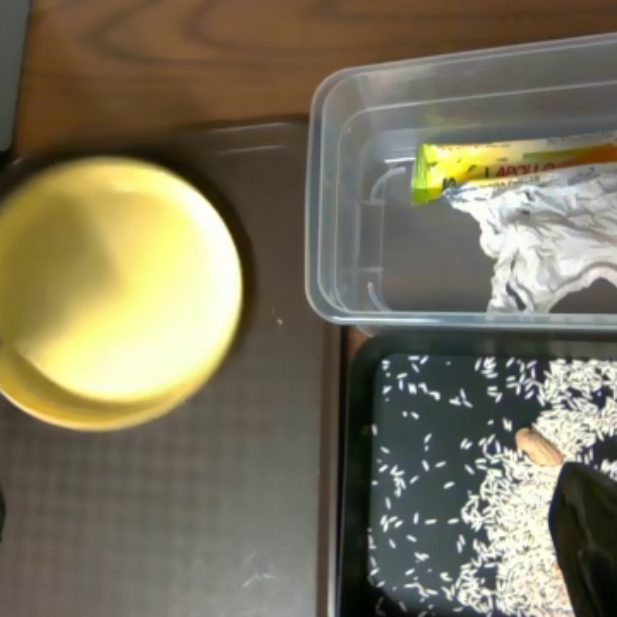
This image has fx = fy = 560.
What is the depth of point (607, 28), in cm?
34.5
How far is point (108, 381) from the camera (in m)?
0.41
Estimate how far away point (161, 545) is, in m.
0.38
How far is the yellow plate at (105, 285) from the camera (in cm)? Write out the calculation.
Real size ~ 20.2 cm
Opposite edges: (102, 158), (102, 429)
Apparent size = 429 - 158 = 271 px
Depth = focal length * real size / apparent size = 560 * 20.2 / 271 = 41.7 cm
